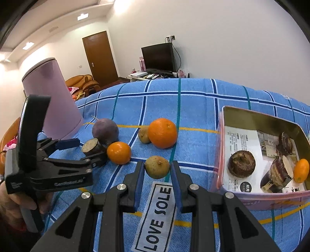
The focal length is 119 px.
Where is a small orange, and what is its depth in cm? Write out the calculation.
Pixel: (118, 152)
Edge pixels: (118, 141), (118, 165)
Size in the image = 165 - 141 = 24 px
Actual size ≈ 3.6 cm
Distance = focal length · actual size / size in the image = 119 · 3.6 / 24 = 17.9 cm
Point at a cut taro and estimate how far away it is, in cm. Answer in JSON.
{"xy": [92, 145], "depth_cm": 17.4}
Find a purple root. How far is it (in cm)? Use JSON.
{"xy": [105, 130], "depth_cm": 19.3}
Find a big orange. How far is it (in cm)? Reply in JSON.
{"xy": [163, 133], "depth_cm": 17.4}
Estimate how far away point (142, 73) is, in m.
2.021
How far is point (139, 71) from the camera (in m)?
2.146
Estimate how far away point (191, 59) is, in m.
1.298
